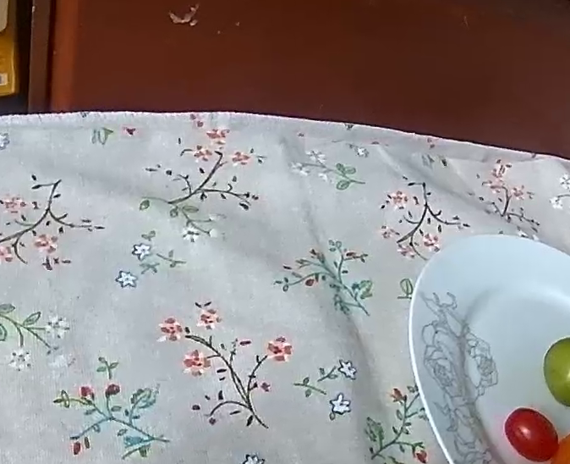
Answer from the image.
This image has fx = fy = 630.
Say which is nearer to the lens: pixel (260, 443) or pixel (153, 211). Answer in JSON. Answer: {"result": "pixel (260, 443)"}
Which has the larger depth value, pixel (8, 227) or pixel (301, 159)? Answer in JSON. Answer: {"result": "pixel (301, 159)"}
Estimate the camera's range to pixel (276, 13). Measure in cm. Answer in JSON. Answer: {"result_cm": 31.4}
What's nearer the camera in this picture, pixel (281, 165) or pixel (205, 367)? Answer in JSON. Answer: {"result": "pixel (205, 367)"}
